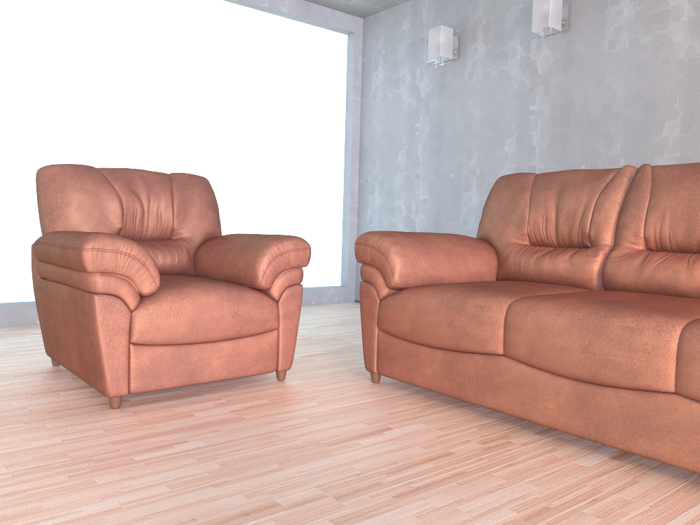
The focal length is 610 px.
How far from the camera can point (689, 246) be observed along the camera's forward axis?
7.44 ft

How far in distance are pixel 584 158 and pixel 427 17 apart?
180cm

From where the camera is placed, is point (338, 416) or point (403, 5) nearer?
point (338, 416)

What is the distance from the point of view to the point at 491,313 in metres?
2.09

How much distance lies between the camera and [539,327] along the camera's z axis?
1.93 metres

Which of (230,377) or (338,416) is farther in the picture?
(230,377)

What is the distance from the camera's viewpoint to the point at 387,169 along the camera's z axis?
16.6ft

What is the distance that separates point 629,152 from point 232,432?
276 cm

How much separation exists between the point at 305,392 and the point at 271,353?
0.75ft

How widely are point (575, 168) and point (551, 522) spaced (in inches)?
109

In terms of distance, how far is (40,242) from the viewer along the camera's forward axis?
246 cm

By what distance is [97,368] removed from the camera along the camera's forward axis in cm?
215

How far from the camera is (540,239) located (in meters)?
2.77

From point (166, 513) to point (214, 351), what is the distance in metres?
1.00

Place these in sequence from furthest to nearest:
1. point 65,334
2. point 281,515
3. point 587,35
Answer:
point 587,35, point 65,334, point 281,515

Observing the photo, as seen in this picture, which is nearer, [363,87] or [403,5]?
[403,5]

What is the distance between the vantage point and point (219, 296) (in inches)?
93.0

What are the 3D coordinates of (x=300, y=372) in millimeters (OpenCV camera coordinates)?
(-224, 502, 2780)

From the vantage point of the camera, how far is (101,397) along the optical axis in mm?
2297

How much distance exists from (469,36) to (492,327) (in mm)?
2963

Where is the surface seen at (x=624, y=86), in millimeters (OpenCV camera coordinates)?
(1578, -1012, 3494)

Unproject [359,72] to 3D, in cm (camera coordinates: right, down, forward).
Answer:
(9, -165, 529)

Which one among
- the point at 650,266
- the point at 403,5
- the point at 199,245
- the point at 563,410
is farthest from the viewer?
the point at 403,5
